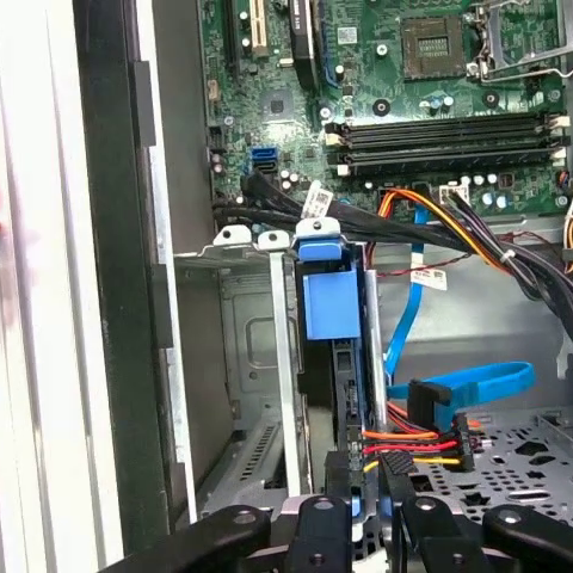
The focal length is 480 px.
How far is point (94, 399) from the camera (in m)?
0.356
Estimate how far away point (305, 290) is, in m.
0.187
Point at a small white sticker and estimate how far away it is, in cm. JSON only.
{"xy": [346, 35], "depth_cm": 32.5}
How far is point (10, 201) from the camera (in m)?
0.353
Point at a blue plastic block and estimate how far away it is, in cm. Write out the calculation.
Position in the image: (331, 293)
Edges: (329, 273), (334, 338)
Size in pixels = √((334 - 329)² + (338 - 273)²) = 65 px
True size ≈ 2.6 cm
Distance = focal length × true size / size in pixels = 480 × 2.6 / 65 = 19.2 cm
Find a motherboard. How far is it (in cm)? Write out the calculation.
Position in the image: (363, 98)
Edges: (207, 108), (565, 108)
Size in pixels = 565 - 207 = 358 px
True size ≈ 24.7 cm
Distance = focal length × true size / size in pixels = 480 × 24.7 / 358 = 33.1 cm
